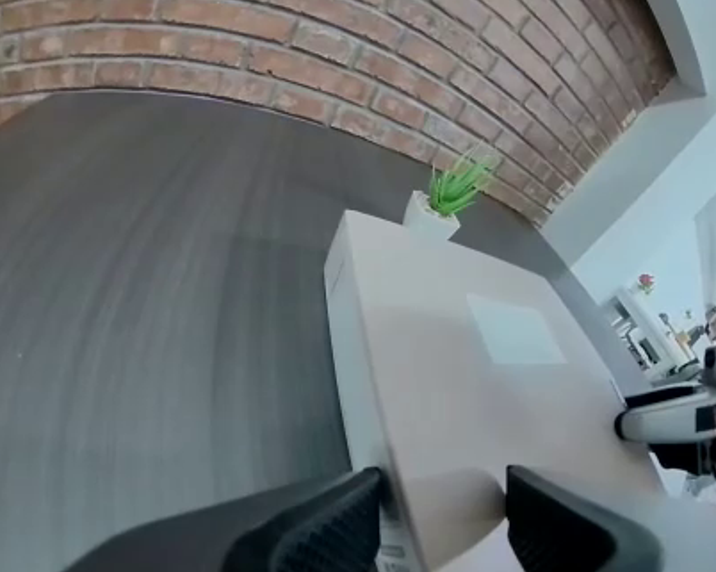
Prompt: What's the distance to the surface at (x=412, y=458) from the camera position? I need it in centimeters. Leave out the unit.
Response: 8.2

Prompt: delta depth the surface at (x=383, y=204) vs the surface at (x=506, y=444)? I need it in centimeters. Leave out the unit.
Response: 28.9

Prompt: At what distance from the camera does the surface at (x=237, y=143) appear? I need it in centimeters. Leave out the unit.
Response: 35.9

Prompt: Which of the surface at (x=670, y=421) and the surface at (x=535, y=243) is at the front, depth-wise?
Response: surface at (x=670, y=421)

